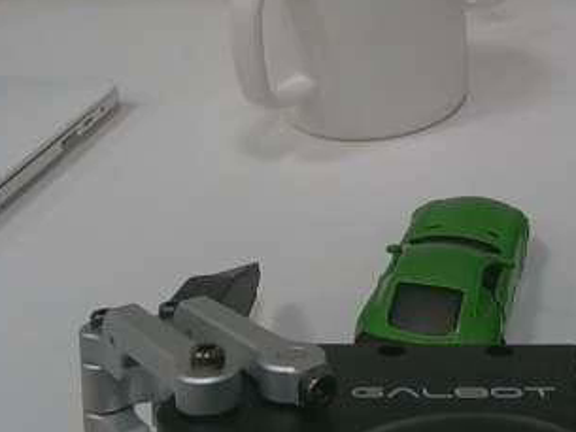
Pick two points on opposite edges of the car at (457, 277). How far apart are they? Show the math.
Actual span ~ 3.6 cm
Opposite edges: (390, 261), (515, 292)
Apparent span = sqrt((515 - 390)**2 + (292 - 261)**2) = 129 px
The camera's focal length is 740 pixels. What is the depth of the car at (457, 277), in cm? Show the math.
Distance = focal length * actual span / apparent span = 740 * 3.6 / 129 = 20.7 cm
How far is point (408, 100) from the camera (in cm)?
31.1
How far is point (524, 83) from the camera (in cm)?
35.7
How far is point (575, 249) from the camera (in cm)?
24.2
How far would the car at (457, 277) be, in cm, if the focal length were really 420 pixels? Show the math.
Distance = focal length * actual span / apparent span = 420 * 3.6 / 129 = 11.7 cm
